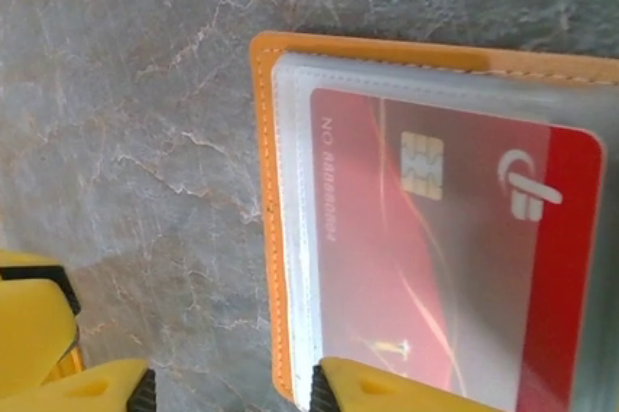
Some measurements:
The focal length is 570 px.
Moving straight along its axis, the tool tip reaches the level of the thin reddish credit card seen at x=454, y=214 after 1.2 centimetres.
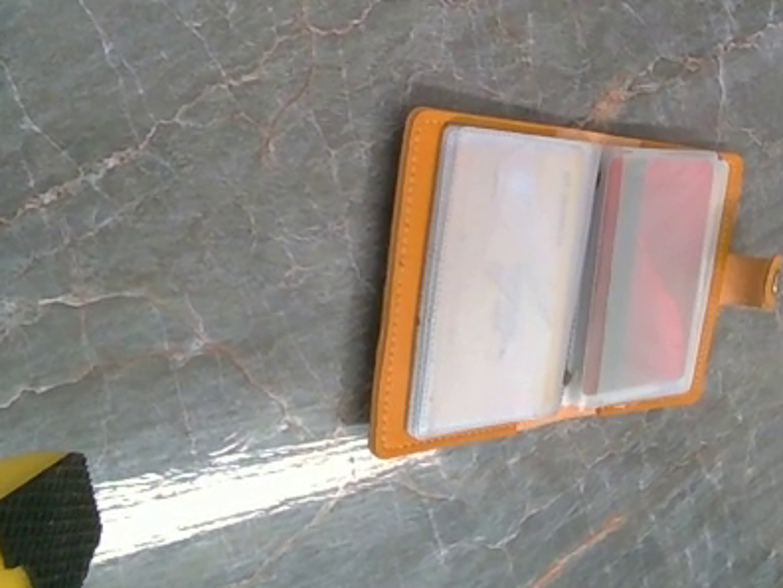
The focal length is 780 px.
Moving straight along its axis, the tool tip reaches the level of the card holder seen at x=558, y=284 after 15.4 centimetres.
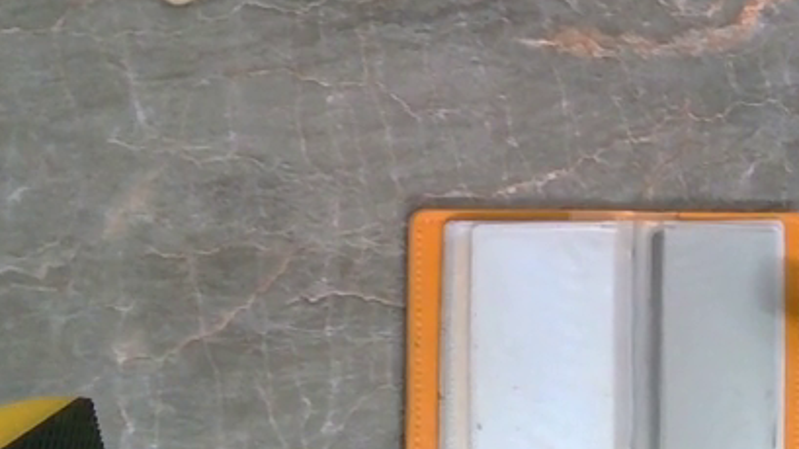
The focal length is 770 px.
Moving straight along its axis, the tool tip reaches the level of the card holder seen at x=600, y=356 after 14.3 centimetres.
